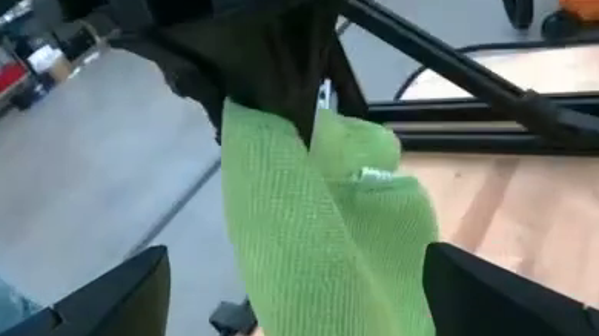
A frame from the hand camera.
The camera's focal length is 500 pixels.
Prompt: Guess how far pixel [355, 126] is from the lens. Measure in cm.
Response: 20.7

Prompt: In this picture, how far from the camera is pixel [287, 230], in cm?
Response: 15.3

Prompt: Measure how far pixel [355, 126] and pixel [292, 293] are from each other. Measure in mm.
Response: 81

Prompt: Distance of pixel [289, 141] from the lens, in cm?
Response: 15.8

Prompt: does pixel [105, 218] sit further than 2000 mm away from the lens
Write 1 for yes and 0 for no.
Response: 1

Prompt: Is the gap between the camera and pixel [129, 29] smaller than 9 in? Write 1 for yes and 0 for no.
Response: 1

